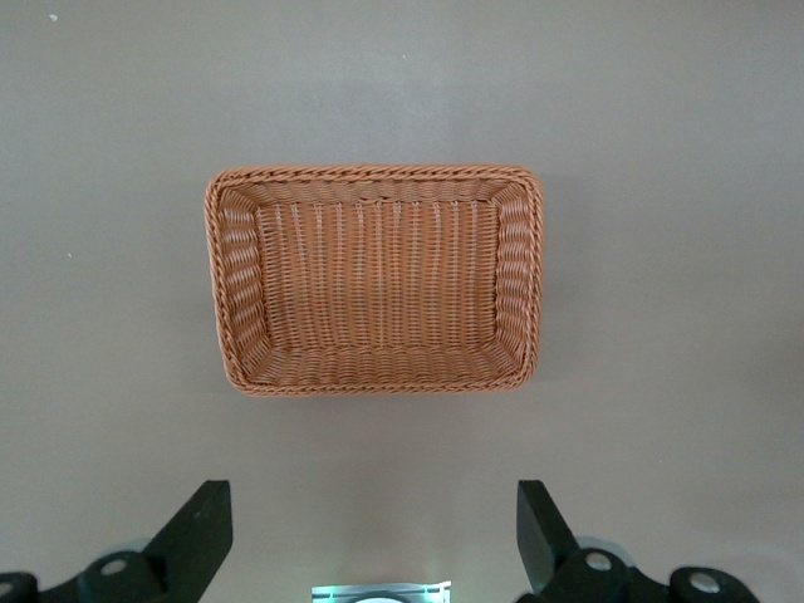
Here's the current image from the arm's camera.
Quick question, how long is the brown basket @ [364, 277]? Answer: ~34.3 cm
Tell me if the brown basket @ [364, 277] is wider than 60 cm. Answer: no
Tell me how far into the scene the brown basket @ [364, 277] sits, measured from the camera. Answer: ~56.7 cm
